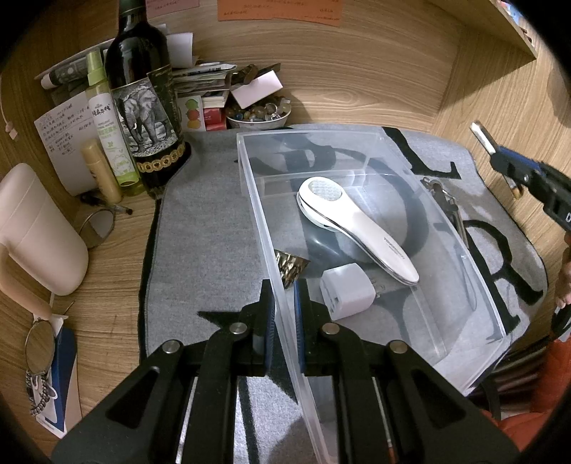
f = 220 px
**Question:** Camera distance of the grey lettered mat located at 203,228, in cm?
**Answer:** 22.0 centimetres, roughly.

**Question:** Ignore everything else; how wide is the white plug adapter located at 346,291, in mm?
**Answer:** Approximately 40 millimetres.

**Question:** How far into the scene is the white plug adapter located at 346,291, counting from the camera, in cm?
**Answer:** I'd estimate 15.0 centimetres.

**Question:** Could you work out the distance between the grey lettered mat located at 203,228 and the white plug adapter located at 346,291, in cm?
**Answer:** approx 15.4 centimetres

